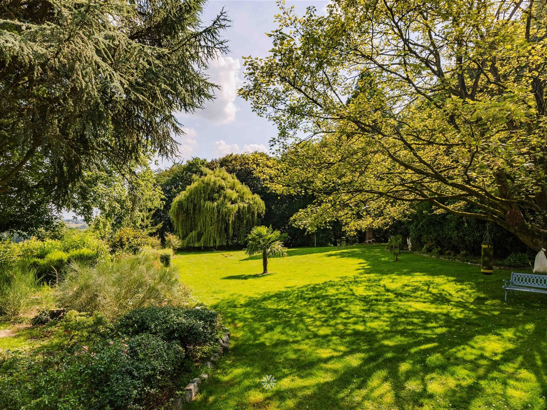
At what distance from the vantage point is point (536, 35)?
6.55m

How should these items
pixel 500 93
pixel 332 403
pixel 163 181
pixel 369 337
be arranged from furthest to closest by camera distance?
1. pixel 163 181
2. pixel 500 93
3. pixel 369 337
4. pixel 332 403

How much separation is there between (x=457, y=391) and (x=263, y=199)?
27.3m

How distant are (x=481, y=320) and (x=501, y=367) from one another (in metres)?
2.14

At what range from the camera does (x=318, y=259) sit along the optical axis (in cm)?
1570

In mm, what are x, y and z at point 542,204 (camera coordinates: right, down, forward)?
(7610, -21, 7441)

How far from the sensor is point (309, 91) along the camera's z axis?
6472 millimetres

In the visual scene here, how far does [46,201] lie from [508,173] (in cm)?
1262

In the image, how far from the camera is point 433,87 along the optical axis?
6193mm

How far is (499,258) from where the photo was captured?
11614 millimetres

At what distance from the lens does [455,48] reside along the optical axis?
5.40m

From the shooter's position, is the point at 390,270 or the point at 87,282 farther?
the point at 390,270

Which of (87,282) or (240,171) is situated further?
(240,171)

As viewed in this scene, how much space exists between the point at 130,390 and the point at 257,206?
20360mm

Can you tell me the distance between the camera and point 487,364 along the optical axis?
392 centimetres

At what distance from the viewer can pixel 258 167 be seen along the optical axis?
8.49 meters

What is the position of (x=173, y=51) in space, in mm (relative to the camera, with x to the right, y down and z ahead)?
(-2339, -3606, 5982)

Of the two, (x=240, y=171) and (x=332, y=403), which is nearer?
(x=332, y=403)

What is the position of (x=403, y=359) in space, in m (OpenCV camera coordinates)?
(2.03, 2.43, 4.08)

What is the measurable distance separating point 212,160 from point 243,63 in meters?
26.4

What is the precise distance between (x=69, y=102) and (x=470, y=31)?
8095mm

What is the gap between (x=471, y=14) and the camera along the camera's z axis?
4.79 meters

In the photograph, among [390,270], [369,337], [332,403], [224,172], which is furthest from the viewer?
[224,172]
